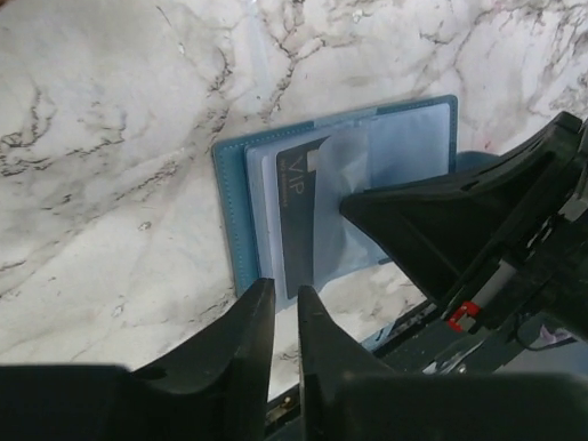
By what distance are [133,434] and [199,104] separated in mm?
189

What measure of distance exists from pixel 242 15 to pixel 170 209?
9.5 cm

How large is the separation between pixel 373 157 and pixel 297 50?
74 mm

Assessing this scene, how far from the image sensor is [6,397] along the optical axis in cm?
3.1

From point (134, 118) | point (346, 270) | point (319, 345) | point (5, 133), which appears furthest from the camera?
point (346, 270)

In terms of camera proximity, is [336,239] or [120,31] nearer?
[120,31]

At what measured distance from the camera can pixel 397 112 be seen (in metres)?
0.262

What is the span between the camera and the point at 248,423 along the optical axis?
0.077 meters

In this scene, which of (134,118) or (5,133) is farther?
(134,118)

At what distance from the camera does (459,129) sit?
31.2 cm

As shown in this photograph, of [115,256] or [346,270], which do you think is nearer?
[115,256]

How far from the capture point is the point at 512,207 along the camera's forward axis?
0.196 m

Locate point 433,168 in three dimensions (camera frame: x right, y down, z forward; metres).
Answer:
(0.090, -0.034, 0.290)

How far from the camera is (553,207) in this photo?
181 millimetres

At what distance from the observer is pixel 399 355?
1.187ft

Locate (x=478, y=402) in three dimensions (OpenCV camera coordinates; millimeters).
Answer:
(13, 13, 31)

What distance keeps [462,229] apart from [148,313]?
6.38 inches

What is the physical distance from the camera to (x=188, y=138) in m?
0.209

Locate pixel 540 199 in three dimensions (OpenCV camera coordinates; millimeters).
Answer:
(100, -9, 180)

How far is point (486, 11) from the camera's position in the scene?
11.49 inches

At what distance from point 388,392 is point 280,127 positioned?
21.2 cm

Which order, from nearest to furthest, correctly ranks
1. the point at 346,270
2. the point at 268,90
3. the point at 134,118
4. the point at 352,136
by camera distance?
1. the point at 134,118
2. the point at 268,90
3. the point at 352,136
4. the point at 346,270

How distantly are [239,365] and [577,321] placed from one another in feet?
0.576
